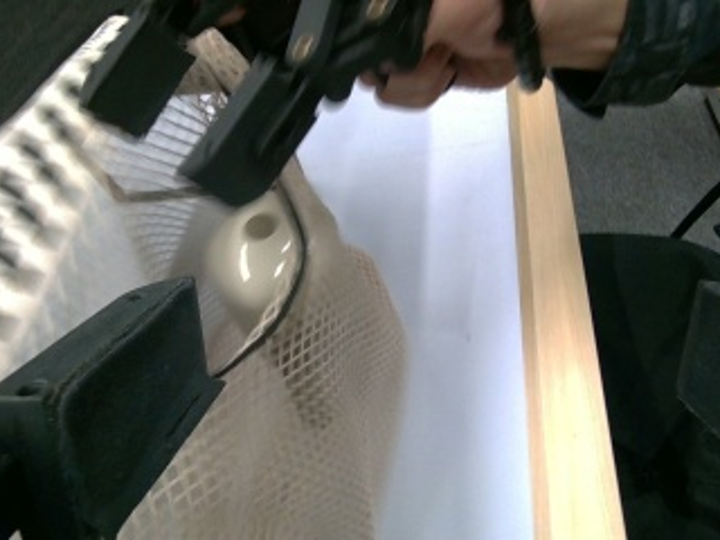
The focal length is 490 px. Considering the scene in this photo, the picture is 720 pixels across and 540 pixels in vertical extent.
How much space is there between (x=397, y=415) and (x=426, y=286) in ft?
0.33

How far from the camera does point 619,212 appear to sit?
108.5cm

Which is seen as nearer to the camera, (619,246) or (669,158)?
(619,246)

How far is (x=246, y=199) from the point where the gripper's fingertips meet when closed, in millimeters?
70

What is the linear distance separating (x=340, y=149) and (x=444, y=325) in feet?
0.75

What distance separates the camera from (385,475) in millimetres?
299

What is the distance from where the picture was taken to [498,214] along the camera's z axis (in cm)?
39.7

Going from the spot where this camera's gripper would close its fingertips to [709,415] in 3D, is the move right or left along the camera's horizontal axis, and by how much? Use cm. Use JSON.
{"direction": "right", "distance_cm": 4.5}

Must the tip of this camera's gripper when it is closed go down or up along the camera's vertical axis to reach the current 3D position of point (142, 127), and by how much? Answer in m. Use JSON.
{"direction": "up", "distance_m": 0.061}

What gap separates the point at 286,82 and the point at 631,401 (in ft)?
1.35

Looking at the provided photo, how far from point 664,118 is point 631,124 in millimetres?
89

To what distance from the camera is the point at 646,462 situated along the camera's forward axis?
1.322 ft

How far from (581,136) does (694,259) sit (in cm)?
93.2

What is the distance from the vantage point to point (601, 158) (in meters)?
1.19

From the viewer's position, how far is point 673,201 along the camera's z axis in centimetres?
107.1

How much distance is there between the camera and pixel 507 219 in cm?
39.2

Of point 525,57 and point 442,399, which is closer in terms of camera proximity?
point 525,57

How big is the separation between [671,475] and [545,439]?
17.5 centimetres

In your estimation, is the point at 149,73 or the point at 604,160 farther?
the point at 604,160

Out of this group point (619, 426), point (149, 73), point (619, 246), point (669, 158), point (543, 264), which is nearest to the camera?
point (149, 73)

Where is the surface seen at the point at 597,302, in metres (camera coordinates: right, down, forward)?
(0.226, 0.031, 0.447)

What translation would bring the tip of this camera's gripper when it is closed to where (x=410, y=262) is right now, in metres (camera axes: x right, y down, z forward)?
(0.023, -0.014, 0.278)

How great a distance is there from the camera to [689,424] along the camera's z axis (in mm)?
376

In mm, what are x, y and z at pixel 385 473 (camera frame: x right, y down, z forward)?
(16, 126, 301)

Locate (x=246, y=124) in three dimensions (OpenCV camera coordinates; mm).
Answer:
(-29, -37, 127)

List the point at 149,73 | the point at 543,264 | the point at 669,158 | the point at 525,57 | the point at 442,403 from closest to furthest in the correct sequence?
the point at 149,73
the point at 525,57
the point at 442,403
the point at 543,264
the point at 669,158

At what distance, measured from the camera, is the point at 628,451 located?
41.0 centimetres
